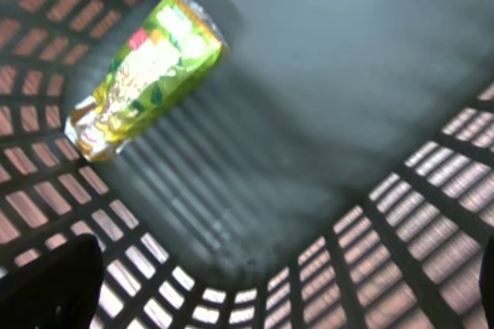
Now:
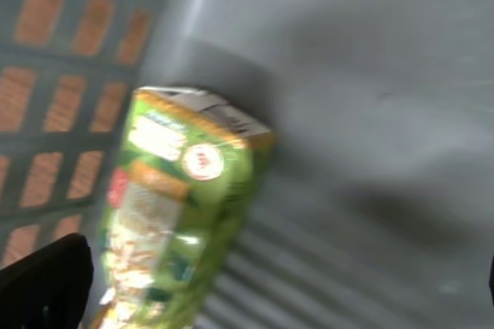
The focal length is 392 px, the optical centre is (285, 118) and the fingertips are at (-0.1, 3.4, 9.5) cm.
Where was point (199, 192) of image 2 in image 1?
[185, 61]
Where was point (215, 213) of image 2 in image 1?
[187, 76]
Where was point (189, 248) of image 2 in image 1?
[166, 88]
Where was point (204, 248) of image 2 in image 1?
[172, 91]
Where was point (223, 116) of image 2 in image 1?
[211, 27]
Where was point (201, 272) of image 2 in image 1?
[164, 104]
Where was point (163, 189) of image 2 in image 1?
[165, 51]
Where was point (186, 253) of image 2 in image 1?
[163, 90]
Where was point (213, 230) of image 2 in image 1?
[181, 85]
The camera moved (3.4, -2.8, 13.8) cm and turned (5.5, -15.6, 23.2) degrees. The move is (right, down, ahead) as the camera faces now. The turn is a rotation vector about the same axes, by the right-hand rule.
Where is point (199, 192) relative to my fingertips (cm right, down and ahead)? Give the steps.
In image 1: (185, 61)
Lens distortion: small
Without the rotation = (185, 61) rotated by (-5.5, 15.6, -23.2) degrees = (285, 121)
Disparity in x = 285 - 199 = 86 px
Pixels from centre = 285 - 285 = 0 px
Depth = (focal length · move right - pixels from centre · move ahead) / disparity = (392 · 3.4 - 0 · 13.8) / 86 = (1332.8 - 0) / 86 = 1332.8 / 86 = 15.5 cm
Right of the camera = (x - centre x) · depth / focal length = (199 - 285) · 15.5 / 392 = -3.4 cm
Down from the camera = (y - centre y) · depth / focal length = (192 - 118) · 15.5 / 392 = 2.9 cm
Offset = (right, down, depth) - fingertips = (-3.4, 2.9, 15.5) - (-0.1, 3.4, 9.5) = (-3.3, -0.5, 6.0) cm
Between the fingers? no
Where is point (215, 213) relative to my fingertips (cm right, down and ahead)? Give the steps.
In image 1: (187, 76)
Lens distortion: small
Without the rotation = (187, 76) rotated by (-5.5, 15.6, -23.2) degrees = (292, 133)
Disparity in y = 133 - 213 = -80 px
Pixels from centre = 133 - 118 = 15 px
Depth = (focal length · move down - pixels from centre · move ahead) / disparity = (392 · (-2.8) - 15 · 13.8) / (-80) = (-1097.6 - 207) / (-80) = -1304.6 / (-80) = 16.3 cm
Right of the camera = (x - centre x) · depth / focal length = (215 - 285) · 16.3 / 392 = -2.9 cm
Down from the camera = (y - centre y) · depth / focal length = (213 - 118) · 16.3 / 392 = 4.0 cm
Offset = (right, down, depth) - fingertips = (-2.9, 4.0, 16.3) - (-0.1, 3.4, 9.5) = (-2.8, 0.6, 6.8) cm
Between the fingers? no
